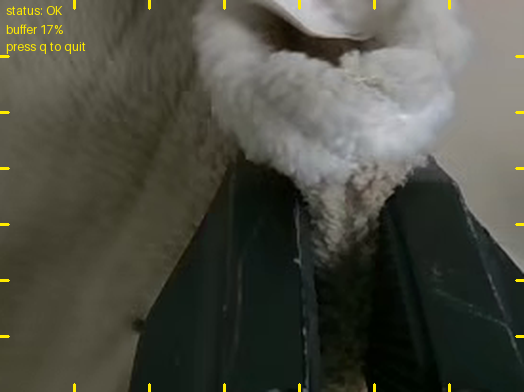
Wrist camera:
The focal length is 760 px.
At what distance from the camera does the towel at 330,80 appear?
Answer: roughly 7.1 cm
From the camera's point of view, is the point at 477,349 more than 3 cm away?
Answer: yes
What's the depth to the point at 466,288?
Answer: roughly 6.7 cm
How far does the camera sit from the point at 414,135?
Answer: roughly 7.2 cm
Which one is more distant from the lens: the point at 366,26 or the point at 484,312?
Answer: the point at 366,26
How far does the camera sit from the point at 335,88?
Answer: roughly 7.0 cm
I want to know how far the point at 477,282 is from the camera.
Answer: roughly 6.8 cm
